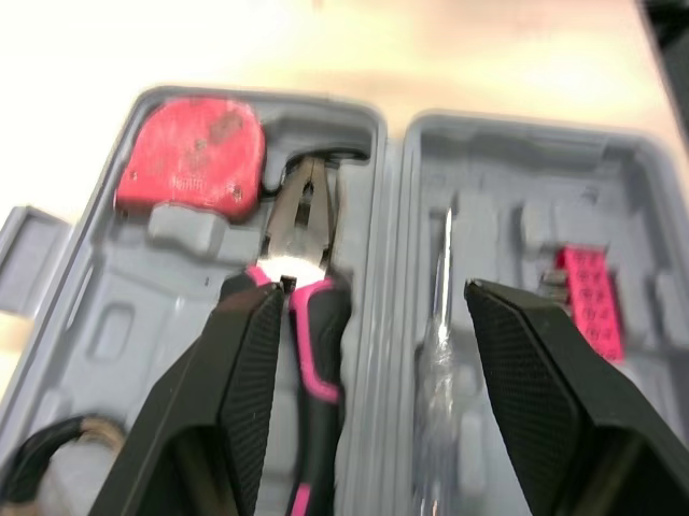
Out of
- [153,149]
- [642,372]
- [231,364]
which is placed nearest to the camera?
[231,364]

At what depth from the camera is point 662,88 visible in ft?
0.717

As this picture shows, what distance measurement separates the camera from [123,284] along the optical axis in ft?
0.578

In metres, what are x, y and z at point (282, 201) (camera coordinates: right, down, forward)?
(-0.025, -0.025, 0.180)

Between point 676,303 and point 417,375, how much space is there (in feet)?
0.348

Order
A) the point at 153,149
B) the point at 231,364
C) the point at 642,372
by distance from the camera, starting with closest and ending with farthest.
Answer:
the point at 231,364
the point at 642,372
the point at 153,149

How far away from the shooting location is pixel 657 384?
0.497 feet

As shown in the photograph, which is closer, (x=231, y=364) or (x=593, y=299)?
(x=231, y=364)

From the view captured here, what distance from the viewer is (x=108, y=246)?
0.595 ft

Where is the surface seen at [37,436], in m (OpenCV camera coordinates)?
(-0.104, 0.061, 0.143)

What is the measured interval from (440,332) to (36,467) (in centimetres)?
14.7

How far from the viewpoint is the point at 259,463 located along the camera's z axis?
0.248 feet

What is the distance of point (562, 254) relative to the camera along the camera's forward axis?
0.559 ft

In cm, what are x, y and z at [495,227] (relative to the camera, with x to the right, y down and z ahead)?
(6.5, -1.4, 17.7)

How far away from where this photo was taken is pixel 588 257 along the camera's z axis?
0.553 feet

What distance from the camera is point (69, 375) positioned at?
15.9 centimetres

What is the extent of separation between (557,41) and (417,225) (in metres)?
0.164

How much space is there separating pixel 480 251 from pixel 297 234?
0.075 meters

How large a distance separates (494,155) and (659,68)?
0.405ft

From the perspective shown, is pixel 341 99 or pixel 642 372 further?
pixel 341 99

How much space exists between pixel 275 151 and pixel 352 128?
0.039 metres

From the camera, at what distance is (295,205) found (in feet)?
0.588

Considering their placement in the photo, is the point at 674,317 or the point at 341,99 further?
the point at 341,99
